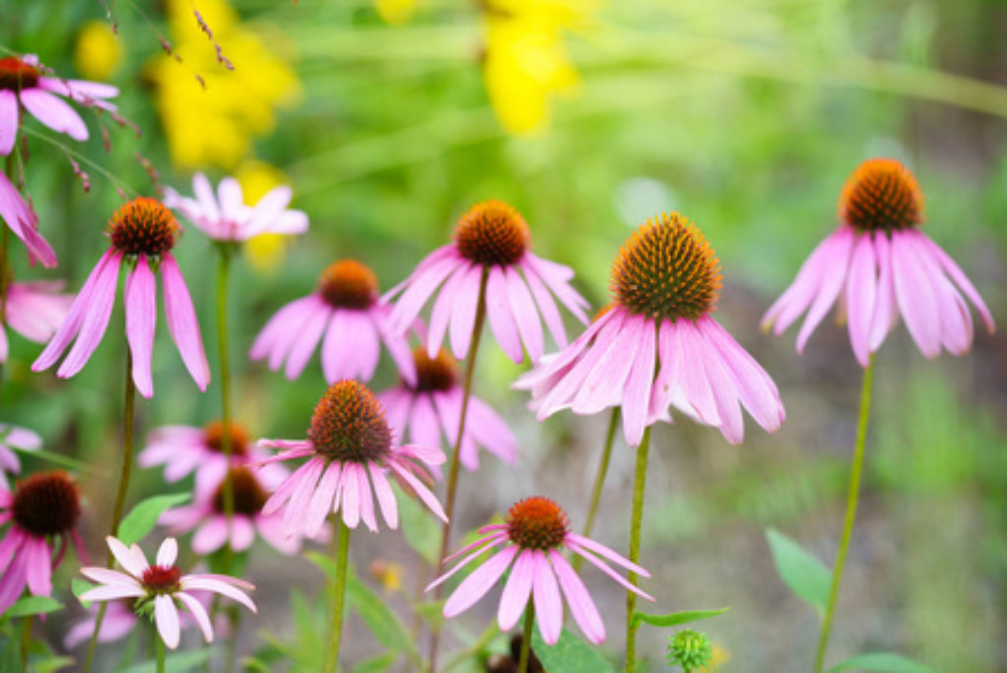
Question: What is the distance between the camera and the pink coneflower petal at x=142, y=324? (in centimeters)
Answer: 48.9 cm

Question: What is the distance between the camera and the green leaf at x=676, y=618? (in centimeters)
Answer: 47.7 cm

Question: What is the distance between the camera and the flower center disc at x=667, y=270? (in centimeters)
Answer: 50.8 cm

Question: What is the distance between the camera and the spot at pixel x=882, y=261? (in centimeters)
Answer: 59.4 cm

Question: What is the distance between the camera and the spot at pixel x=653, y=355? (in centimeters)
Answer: 49.5 cm

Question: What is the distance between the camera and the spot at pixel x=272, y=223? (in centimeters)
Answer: 59.6 cm

